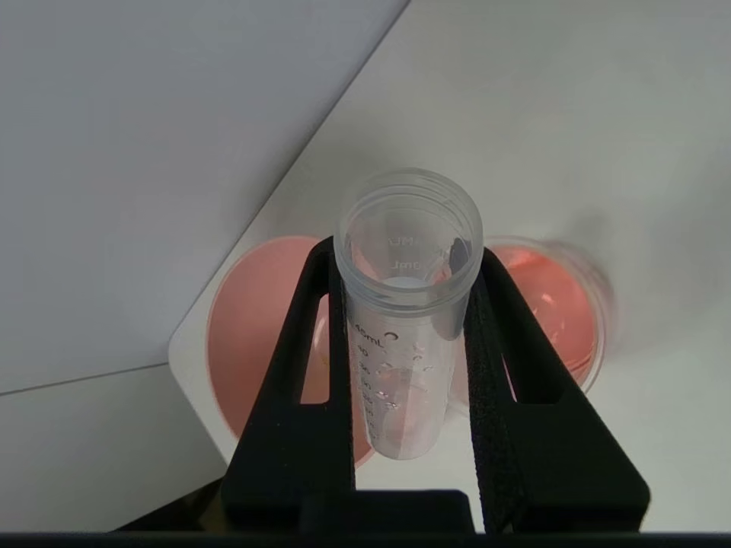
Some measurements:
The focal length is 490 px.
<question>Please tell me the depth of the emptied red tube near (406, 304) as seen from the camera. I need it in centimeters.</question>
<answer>10.4 centimeters</answer>
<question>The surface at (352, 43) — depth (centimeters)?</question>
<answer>33.9 centimeters</answer>
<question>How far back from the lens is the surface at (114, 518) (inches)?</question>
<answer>27.7 inches</answer>
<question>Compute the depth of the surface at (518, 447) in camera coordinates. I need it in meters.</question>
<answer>0.071 meters</answer>
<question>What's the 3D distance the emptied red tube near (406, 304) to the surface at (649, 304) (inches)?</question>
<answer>9.0 inches</answer>
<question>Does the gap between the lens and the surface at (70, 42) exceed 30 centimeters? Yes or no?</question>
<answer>no</answer>
